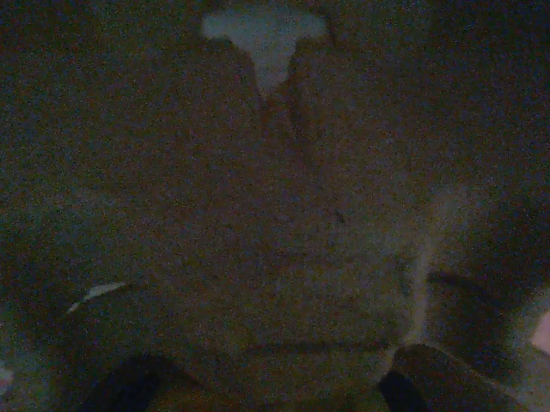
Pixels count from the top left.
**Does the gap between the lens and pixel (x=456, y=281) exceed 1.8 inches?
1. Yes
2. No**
1. Yes

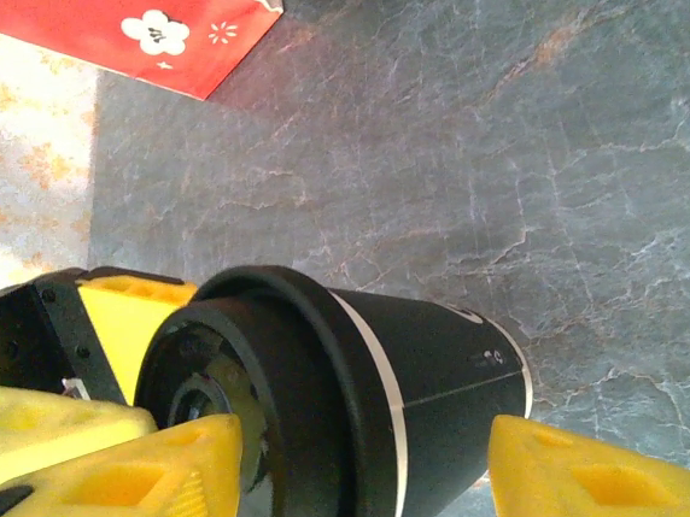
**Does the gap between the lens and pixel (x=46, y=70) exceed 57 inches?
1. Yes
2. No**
2. No

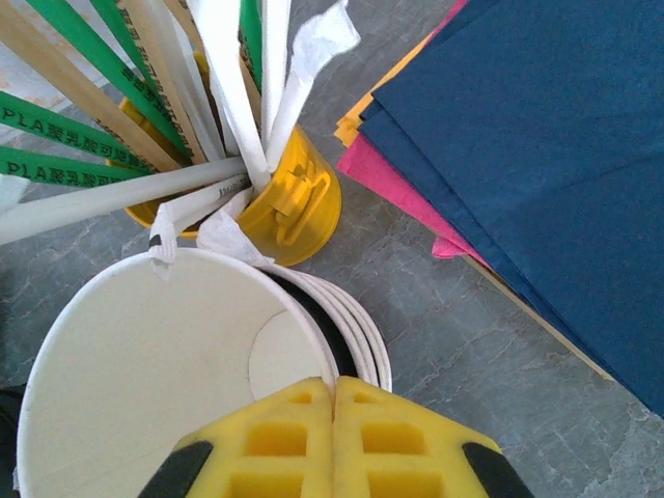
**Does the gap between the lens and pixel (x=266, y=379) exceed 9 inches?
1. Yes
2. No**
2. No

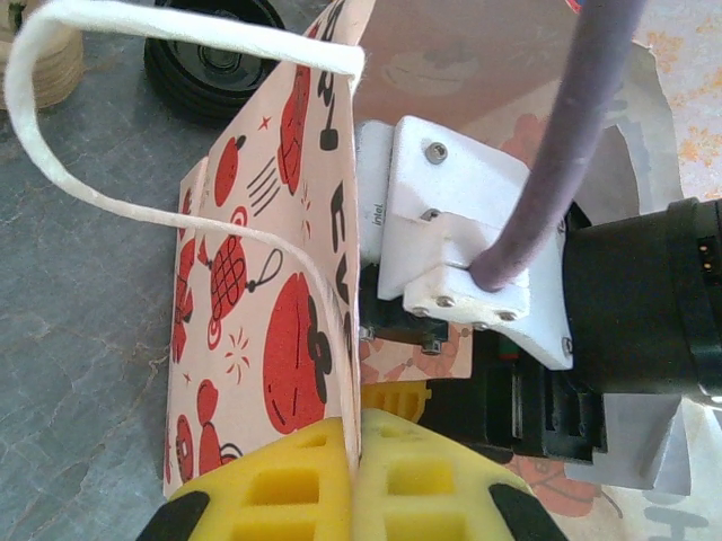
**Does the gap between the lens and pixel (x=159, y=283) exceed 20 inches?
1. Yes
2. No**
2. No

